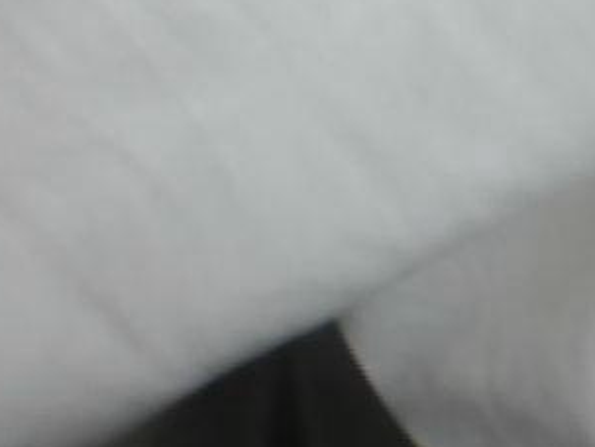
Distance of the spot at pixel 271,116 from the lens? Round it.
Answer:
10 centimetres
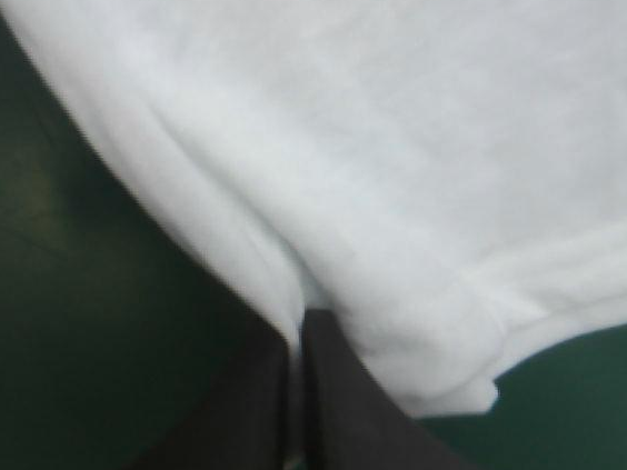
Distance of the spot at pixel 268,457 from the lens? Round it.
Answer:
7 centimetres
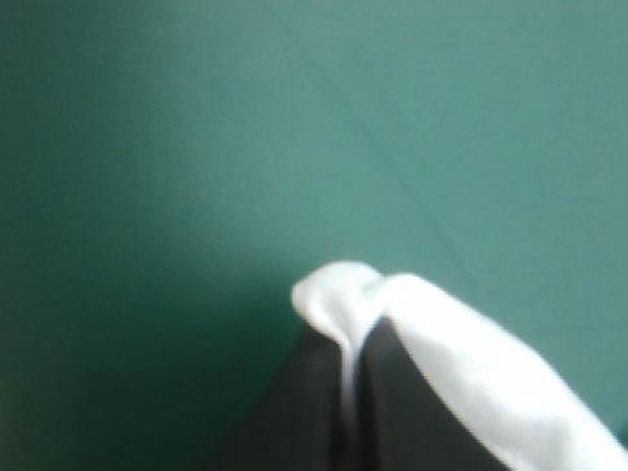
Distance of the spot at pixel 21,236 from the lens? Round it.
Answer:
16 centimetres
